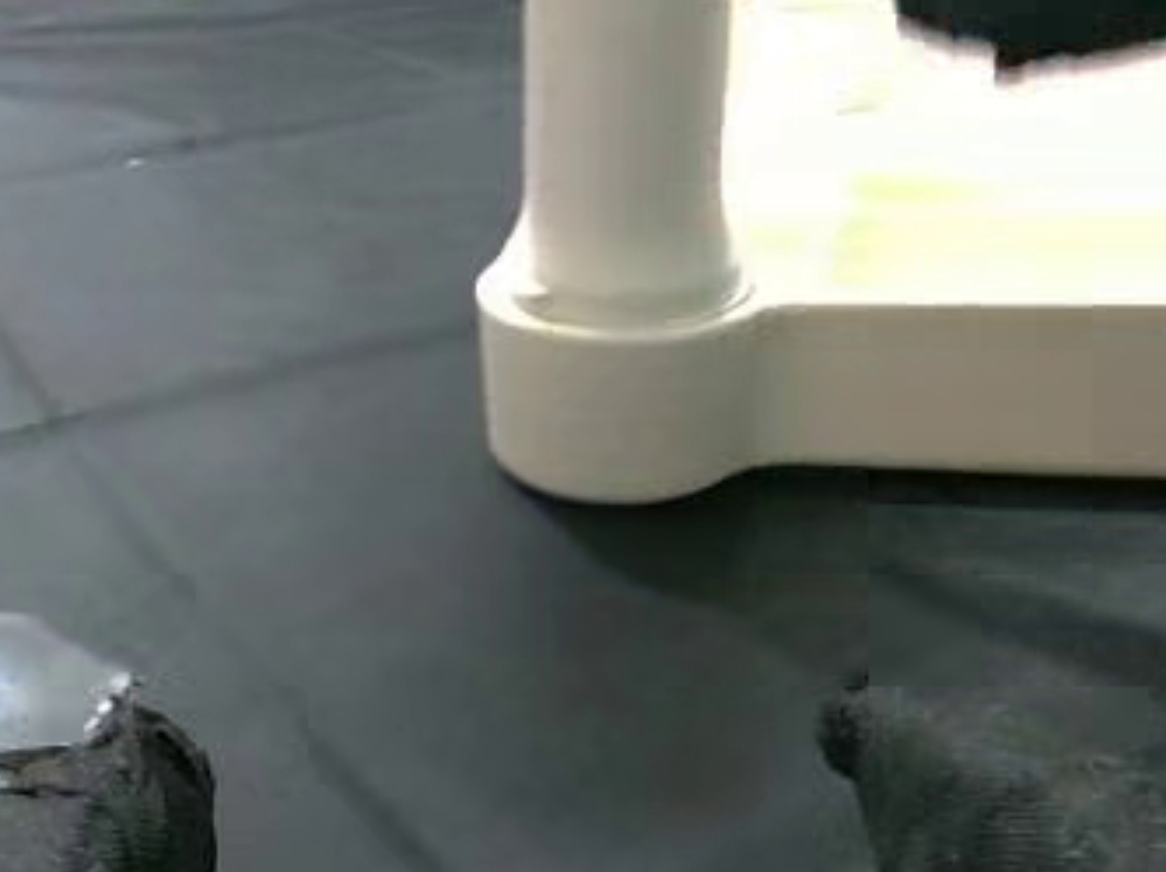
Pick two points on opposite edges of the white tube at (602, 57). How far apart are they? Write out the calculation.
True size: about 3.4 cm
Opposite edges: (526, 57), (726, 57)
Apparent size = 726 - 526 = 200 px
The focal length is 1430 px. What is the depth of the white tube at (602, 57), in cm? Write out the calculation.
Distance from the camera = focal length * true size / apparent size = 1430 * 3.4 / 200 = 24.3 cm
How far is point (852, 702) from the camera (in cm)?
10.3
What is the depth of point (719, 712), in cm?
22.3
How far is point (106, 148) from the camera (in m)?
0.490
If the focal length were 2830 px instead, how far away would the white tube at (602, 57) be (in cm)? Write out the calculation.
Distance from the camera = focal length * true size / apparent size = 2830 * 3.4 / 200 = 48.1 cm
